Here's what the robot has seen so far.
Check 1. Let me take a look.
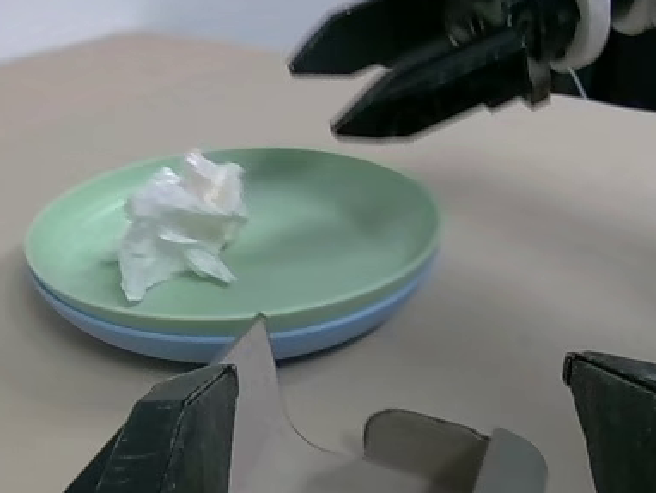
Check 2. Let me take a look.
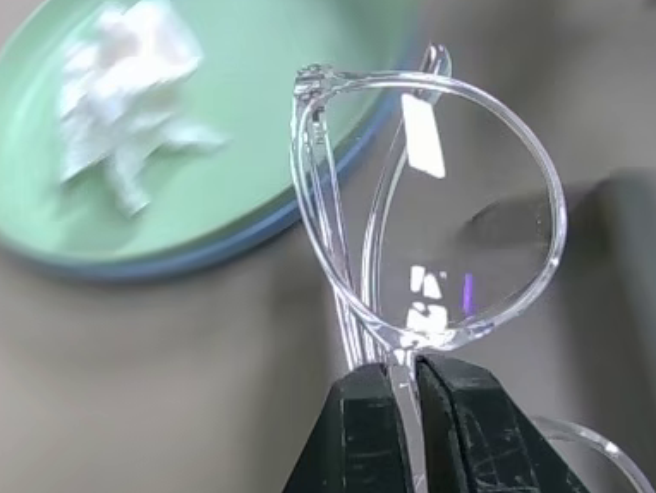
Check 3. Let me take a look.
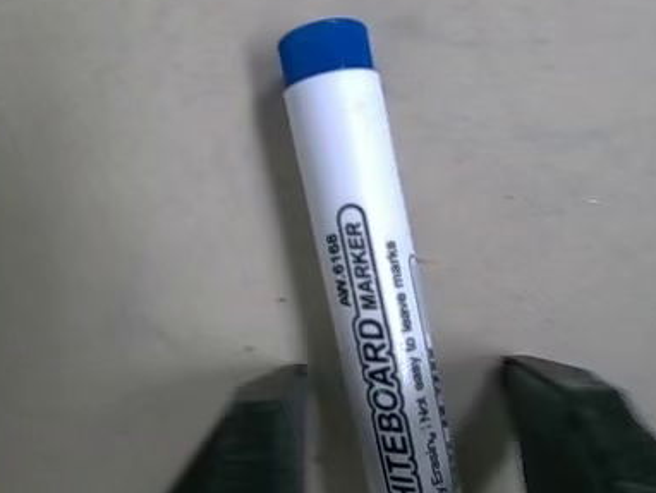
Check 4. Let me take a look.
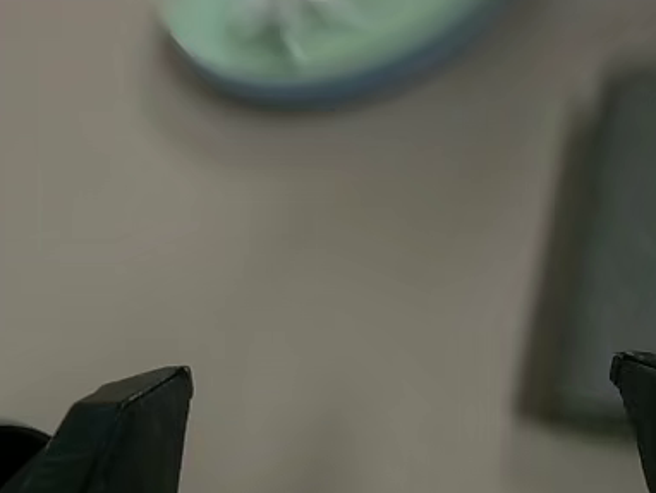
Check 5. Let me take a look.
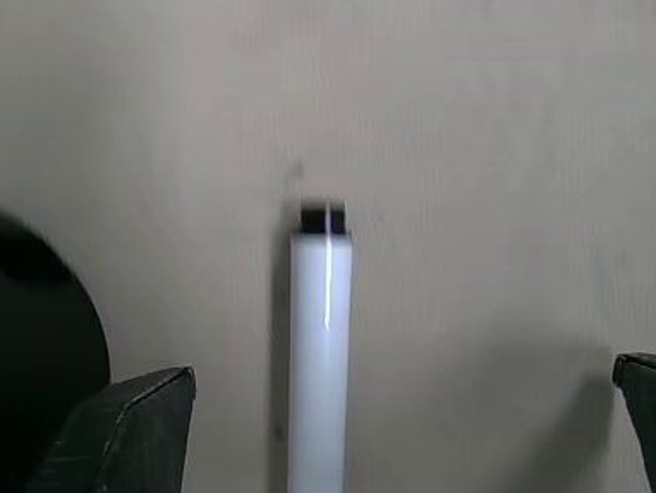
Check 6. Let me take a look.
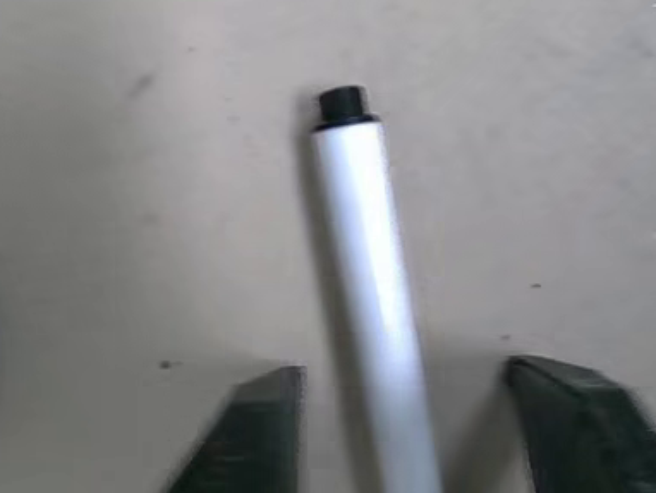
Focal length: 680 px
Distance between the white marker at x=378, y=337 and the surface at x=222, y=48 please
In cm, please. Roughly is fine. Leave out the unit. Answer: 5
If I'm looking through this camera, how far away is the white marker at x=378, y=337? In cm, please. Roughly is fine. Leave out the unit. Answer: 10
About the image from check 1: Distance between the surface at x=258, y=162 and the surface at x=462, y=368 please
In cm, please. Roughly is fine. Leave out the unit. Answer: 21
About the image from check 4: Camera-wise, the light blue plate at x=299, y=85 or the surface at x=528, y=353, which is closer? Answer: surface at x=528, y=353
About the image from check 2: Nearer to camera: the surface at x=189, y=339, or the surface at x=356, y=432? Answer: surface at x=356, y=432
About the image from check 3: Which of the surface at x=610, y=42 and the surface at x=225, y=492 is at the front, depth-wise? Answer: surface at x=225, y=492
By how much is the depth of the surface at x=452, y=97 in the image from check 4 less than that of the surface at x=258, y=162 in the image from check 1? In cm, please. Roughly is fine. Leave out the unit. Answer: 12
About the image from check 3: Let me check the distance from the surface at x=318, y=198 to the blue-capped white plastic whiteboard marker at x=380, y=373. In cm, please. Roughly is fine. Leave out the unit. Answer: 3
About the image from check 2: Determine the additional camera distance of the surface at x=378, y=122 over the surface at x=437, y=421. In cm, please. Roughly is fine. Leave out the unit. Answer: 12
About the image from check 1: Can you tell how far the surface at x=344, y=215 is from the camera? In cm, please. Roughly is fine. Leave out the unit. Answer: 39
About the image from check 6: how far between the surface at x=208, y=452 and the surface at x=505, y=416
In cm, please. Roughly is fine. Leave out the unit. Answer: 5
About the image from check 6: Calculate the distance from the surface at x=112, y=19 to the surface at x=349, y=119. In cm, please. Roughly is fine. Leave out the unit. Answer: 4
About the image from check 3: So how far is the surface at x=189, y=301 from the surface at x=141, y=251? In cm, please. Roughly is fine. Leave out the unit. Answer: 1
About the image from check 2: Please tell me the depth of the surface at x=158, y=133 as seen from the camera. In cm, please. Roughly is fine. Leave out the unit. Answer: 28
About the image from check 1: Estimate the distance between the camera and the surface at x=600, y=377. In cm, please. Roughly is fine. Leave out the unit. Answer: 9
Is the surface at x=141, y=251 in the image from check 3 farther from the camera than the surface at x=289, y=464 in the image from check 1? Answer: no
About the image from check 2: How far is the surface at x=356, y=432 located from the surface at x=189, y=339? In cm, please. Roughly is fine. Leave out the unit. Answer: 17
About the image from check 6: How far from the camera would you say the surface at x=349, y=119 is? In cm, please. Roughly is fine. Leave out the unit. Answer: 10
